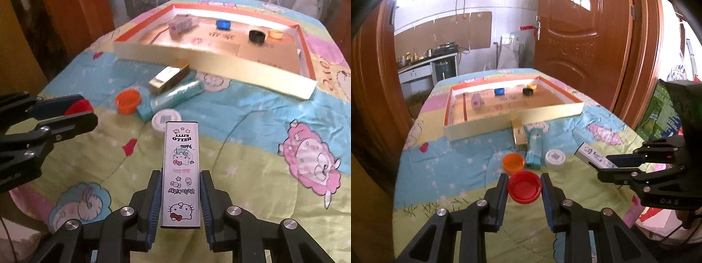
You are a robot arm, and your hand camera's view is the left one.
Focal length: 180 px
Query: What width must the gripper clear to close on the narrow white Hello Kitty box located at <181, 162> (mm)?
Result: My estimate is 24 millimeters.
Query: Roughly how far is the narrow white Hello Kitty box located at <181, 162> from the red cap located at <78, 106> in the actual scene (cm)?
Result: Roughly 11.0 centimeters.
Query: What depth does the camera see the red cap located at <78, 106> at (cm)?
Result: The camera is 15.2 centimeters from the red cap located at <78, 106>.
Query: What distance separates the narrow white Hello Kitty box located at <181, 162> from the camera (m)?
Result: Around 0.122 meters.
